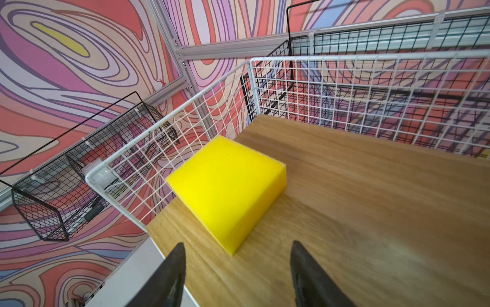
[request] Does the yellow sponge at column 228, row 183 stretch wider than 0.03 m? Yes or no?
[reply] yes
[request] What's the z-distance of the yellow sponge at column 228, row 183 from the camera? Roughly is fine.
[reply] 14 cm
